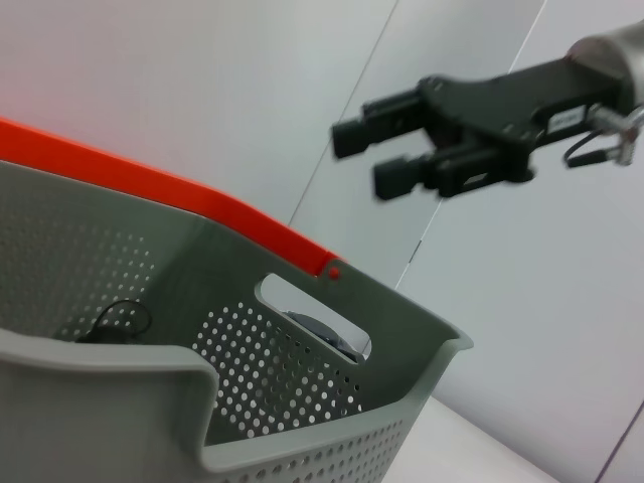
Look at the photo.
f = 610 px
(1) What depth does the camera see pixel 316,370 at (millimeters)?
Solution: 466 mm.
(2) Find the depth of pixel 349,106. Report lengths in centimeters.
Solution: 65.9 cm.
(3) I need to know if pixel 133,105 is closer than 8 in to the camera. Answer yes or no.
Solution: No.
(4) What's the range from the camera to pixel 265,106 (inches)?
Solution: 22.1 in.
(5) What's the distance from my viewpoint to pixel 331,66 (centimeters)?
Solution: 60.7 cm.
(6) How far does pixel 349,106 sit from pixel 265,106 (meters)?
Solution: 0.130 m.
